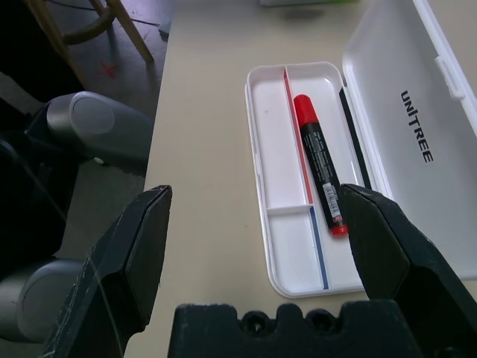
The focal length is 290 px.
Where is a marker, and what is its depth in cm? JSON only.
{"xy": [323, 171], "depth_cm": 22.7}
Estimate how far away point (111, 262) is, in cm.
7.5
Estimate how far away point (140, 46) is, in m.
1.21
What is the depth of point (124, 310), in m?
0.08
